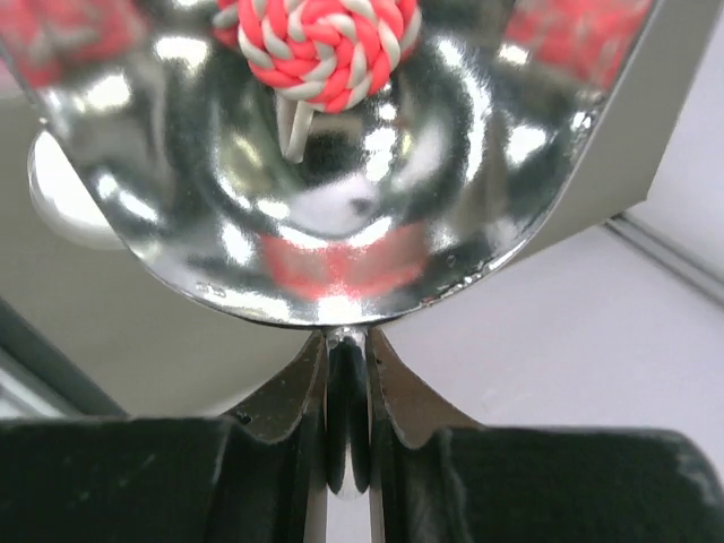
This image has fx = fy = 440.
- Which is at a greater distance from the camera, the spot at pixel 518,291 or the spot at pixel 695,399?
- the spot at pixel 518,291
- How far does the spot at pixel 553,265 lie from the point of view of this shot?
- about 634 millimetres
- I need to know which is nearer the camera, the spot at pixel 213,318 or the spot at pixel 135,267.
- the spot at pixel 135,267
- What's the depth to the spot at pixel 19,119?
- about 249 millimetres
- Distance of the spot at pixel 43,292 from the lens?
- about 318 millimetres
